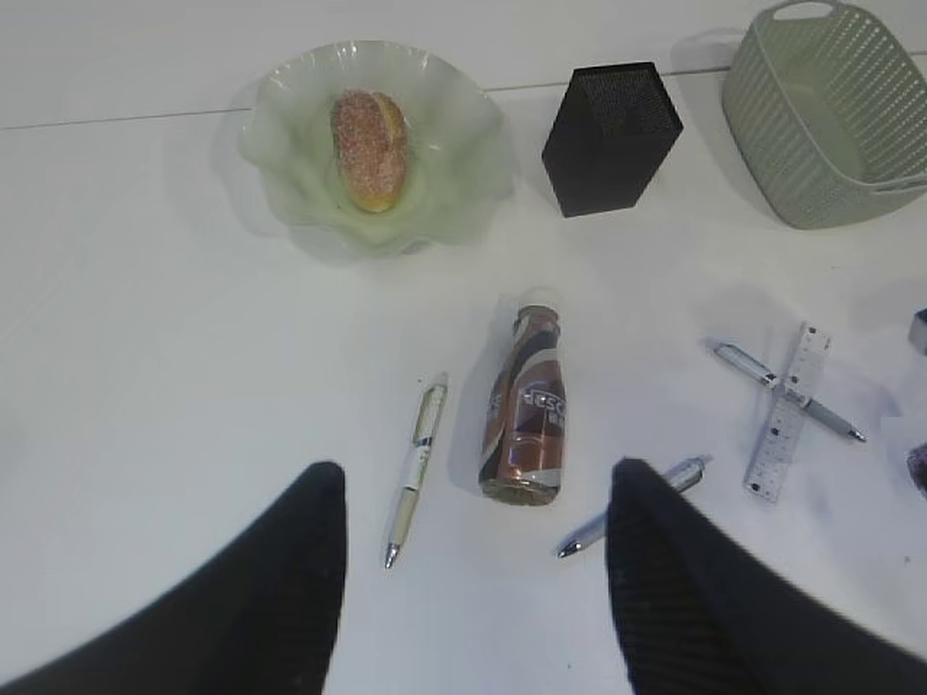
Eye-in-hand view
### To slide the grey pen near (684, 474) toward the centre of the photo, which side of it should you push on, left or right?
right

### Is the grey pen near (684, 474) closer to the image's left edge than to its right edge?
no

